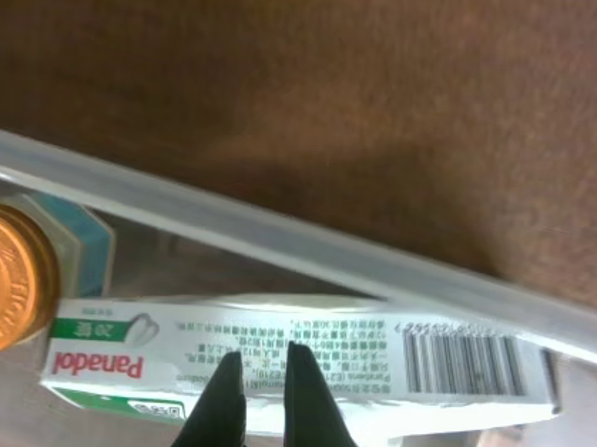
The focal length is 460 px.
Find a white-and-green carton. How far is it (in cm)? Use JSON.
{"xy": [426, 373], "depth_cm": 10.9}
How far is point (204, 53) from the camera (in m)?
0.163
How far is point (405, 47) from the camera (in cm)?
15.7
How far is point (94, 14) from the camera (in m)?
0.166
